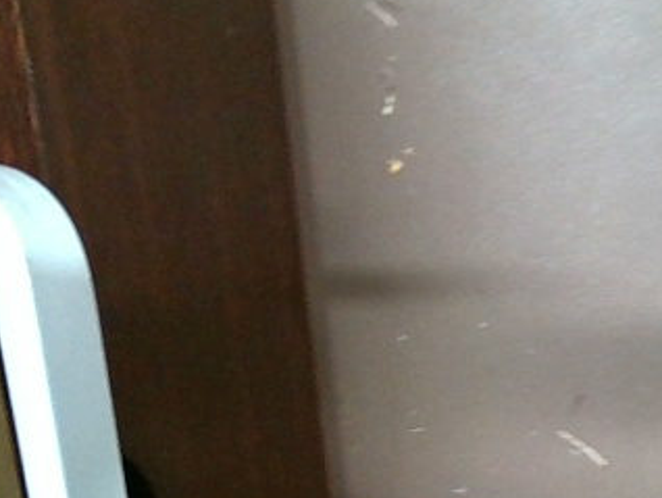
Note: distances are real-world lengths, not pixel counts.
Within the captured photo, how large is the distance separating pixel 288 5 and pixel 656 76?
0.12m

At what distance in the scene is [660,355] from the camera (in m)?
0.22

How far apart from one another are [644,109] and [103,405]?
164 millimetres

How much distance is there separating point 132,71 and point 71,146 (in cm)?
2.9

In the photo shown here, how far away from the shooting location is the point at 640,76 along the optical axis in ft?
0.72

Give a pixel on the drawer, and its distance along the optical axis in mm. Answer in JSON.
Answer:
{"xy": [182, 255], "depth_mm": 205}

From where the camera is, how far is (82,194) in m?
0.17

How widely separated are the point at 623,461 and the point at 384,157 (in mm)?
119

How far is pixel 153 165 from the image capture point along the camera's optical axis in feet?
0.65

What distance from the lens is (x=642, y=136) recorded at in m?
0.22

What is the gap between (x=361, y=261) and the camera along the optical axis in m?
0.26

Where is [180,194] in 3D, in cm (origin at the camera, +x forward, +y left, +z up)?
(20.7, 3.7, 1.3)

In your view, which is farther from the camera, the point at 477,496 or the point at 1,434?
the point at 477,496

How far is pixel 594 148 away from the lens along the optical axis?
0.743ft

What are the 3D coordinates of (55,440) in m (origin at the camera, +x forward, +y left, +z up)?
(0.121, 0.041, -0.029)

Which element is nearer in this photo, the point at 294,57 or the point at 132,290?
the point at 132,290

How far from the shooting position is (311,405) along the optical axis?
0.859 ft

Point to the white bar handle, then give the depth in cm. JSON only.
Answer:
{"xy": [48, 424], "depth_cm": 12.1}
